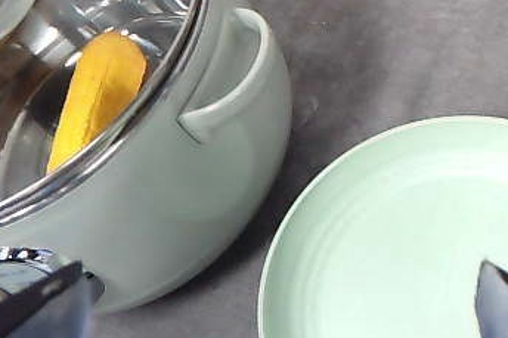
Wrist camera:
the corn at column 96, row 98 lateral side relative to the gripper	Left.
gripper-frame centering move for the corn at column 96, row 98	Left by 0.120 metres and down by 0.052 metres.
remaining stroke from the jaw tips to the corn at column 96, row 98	0.299 metres.
